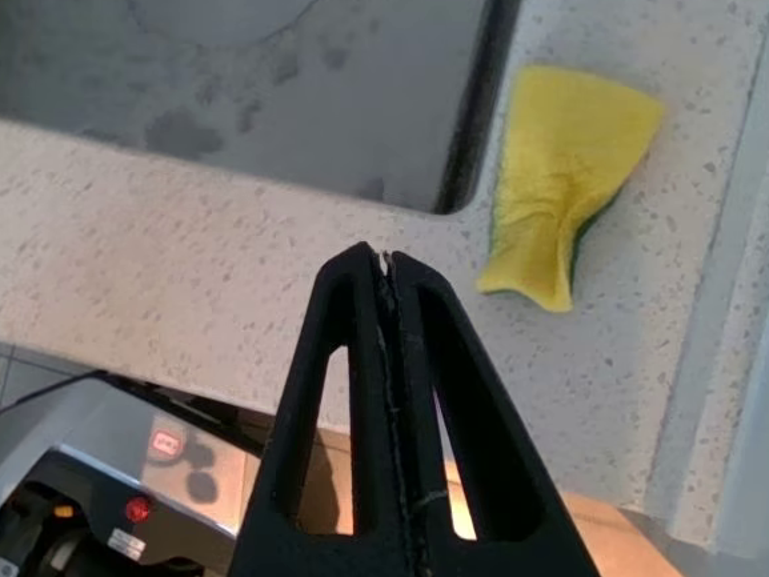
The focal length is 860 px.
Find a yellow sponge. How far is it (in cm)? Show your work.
Position in the image: (579, 121)
Opposite edges: (529, 298), (594, 77)
Span in the image = √((594 − 529)² + (298 − 77)²) = 230 px
Real span ≈ 9.7 cm
Depth = focal length × real span ÷ span in the image = 860 × 9.7 ÷ 230 = 36.3 cm
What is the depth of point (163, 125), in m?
0.631
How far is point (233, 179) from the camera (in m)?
0.395
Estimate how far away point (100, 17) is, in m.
0.641
